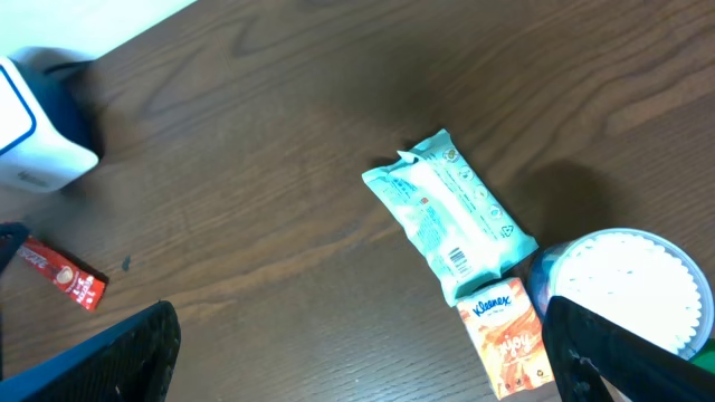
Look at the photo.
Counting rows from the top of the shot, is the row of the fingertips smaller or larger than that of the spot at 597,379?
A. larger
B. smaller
B

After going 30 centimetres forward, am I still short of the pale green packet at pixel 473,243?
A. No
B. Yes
A

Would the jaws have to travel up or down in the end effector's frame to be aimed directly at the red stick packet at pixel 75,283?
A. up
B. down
B

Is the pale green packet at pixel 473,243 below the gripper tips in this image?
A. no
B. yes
A

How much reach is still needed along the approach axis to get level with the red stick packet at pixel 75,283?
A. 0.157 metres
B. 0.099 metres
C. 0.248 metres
C

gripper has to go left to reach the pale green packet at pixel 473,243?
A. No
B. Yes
A

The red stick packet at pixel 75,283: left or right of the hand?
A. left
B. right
A

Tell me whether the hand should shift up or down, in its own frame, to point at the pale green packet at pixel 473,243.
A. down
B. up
A

